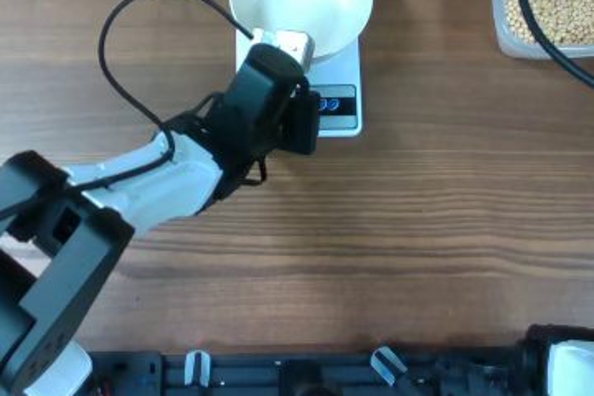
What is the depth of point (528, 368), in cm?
70.2
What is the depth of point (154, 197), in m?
0.541
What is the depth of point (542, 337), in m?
0.697
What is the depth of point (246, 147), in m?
0.703
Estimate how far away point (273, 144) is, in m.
0.776
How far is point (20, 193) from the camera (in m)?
0.466
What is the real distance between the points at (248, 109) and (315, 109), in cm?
12.6
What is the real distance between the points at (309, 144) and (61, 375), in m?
0.336
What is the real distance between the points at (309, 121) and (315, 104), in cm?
2.0
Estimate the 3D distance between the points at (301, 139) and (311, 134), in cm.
1.4
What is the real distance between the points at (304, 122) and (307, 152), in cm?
3.3
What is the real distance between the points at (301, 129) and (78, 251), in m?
0.392
